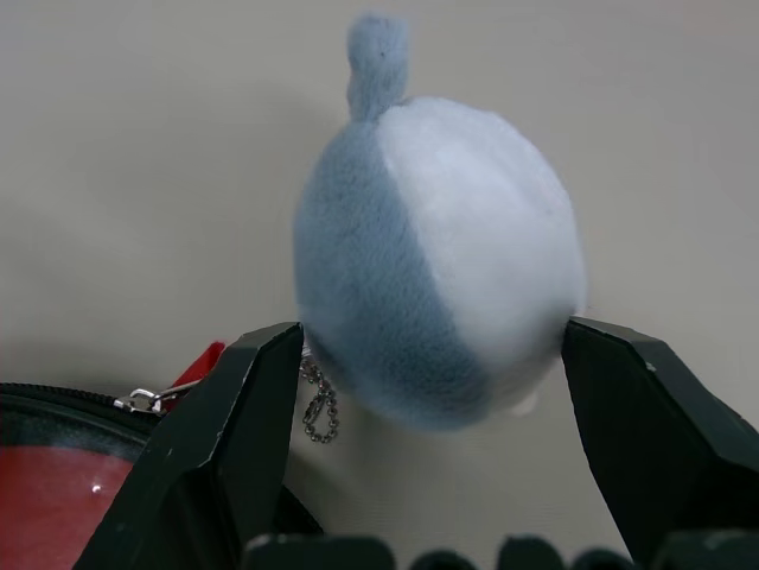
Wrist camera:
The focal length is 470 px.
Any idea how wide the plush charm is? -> 0.062 m
